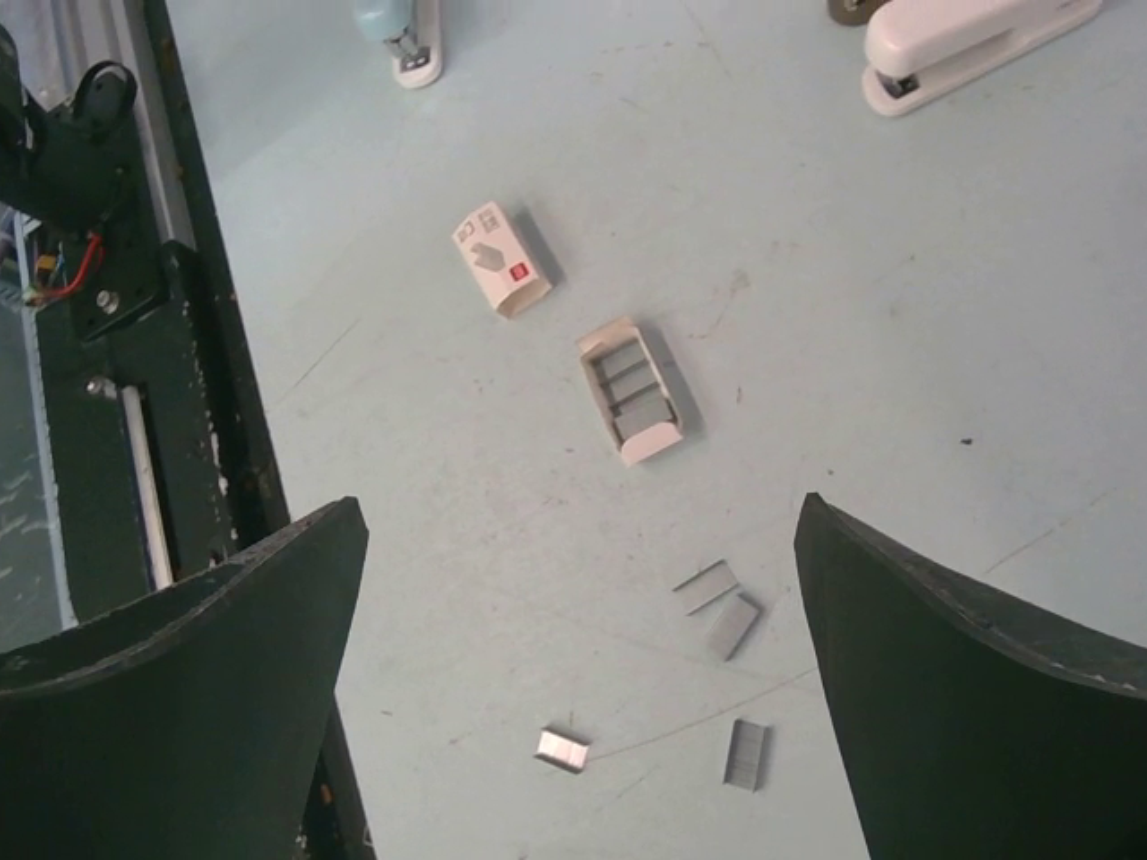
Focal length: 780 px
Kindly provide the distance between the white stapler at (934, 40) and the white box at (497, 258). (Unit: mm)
I'd say 217mm.

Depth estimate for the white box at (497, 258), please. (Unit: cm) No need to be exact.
39cm or so.

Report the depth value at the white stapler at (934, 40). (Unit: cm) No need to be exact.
Looks like 32cm.

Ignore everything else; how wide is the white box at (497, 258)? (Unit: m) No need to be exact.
Maybe 0.03m.

